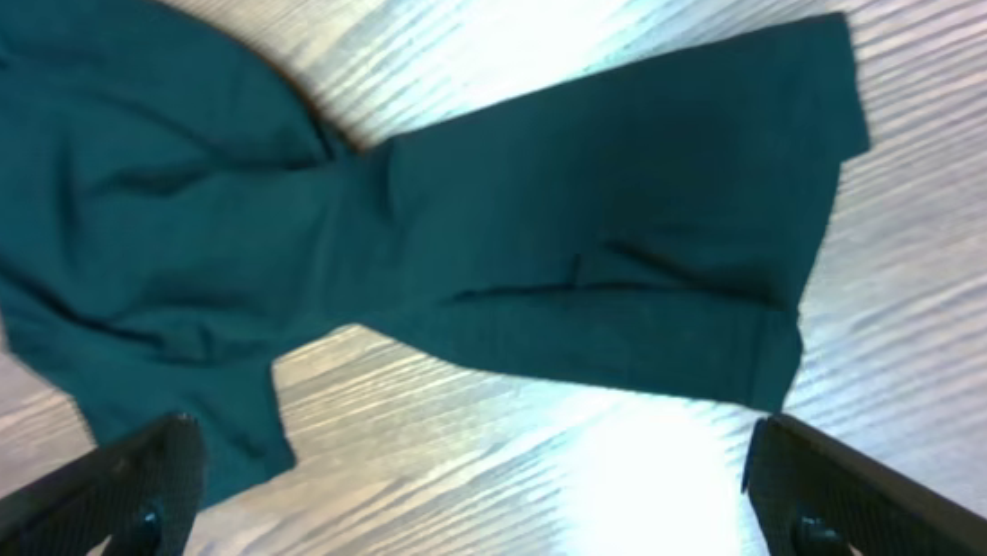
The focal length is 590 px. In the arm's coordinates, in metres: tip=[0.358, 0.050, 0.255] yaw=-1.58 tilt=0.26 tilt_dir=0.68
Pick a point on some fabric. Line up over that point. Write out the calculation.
Fabric: pixel (570, 238)
Going straight down, the gripper lands at: (551, 193)
Gap right in the picture ≈ 0.011 m
Gap up in the picture ≈ -0.026 m
Picture right, in the arm's axes = (cos(yaw), sin(yaw)) = (cos(-1.58), sin(-1.58)) = (-0.009, -1.000)
Picture up, in the arm's axes = (-sin(yaw), cos(yaw)) = (1.000, -0.009)
Move = gap right × picture right + gap up × picture up = 0.011 × (-0.009, -1.000) + (-0.026) × (1.000, -0.009) = (-0.026, -0.011) m
Target = tip + move = (0.358, 0.050) + (-0.026, -0.011) = (0.332, 0.039) m
Length of the move = √((-0.026)² + (-0.011)²) = 0.028 m
Lined up before moving (within 0.02 m)? 0.028 ≥ 0.02, so no
